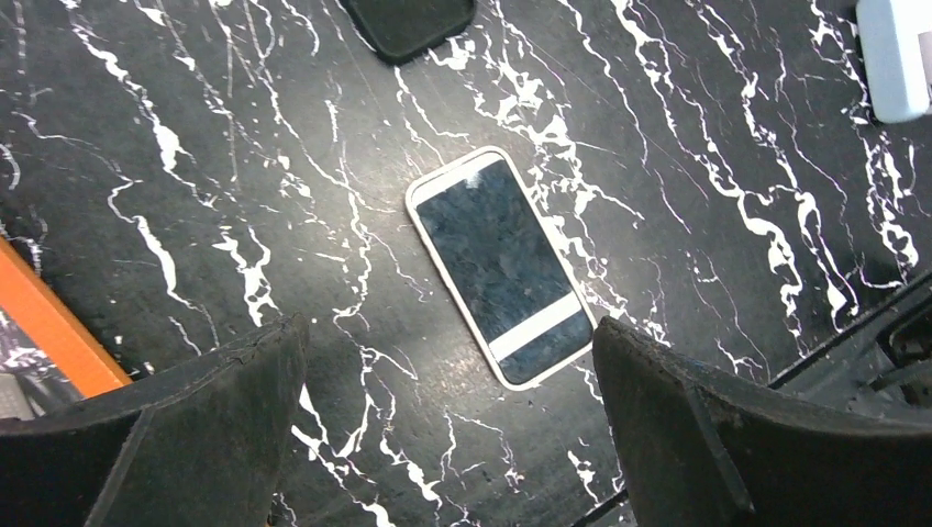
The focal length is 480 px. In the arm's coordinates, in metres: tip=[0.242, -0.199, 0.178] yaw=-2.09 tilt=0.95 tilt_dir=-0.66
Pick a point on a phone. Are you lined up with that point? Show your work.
Phone: pixel (506, 275)
Spot straight below the gripper: (405, 311)
Error right in the picture ≈ 0.064 m
Error up in the picture ≈ 0.024 m
Picture right, in the arm's axes = (cos(yaw), sin(yaw)) = (cos(-2.09), sin(-2.09)) = (-0.496, -0.868)
Picture up, in the arm's axes = (-sin(yaw), cos(yaw)) = (0.868, -0.496)
Move = error right × picture right + error up × picture up = 0.064 × (-0.496, -0.868) + 0.024 × (0.868, -0.496) = (-0.011, -0.067) m
Target = tip + move = (0.242, -0.199) + (-0.011, -0.067) = (0.231, -0.266) m
Length of the move = √((-0.011)² + (-0.067)²) = 0.068 m
Lined up (within 0.02 m)? 0.068 ≥ 0.02, so no
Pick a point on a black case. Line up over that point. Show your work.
Black case: pixel (406, 26)
Spot straight below the gripper: (405, 311)
Error right in the picture ≈ -0.002 m
Error up in the picture ≈ 0.187 m
Picture right, in the arm's axes = (cos(yaw), sin(yaw)) = (cos(-2.09), sin(-2.09)) = (-0.496, -0.868)
Picture up, in the arm's axes = (-sin(yaw), cos(yaw)) = (0.868, -0.496)
Move = error right × picture right + error up × picture up = -0.002 × (-0.496, -0.868) + 0.187 × (0.868, -0.496) = (0.163, -0.091) m
Target = tip + move = (0.242, -0.199) + (0.163, -0.091) = (0.405, -0.290) m
Length of the move = √(0.163² + (-0.091)²) = 0.187 m
Lined up before the move (within 0.02 m)? 0.187 ≥ 0.02, so no
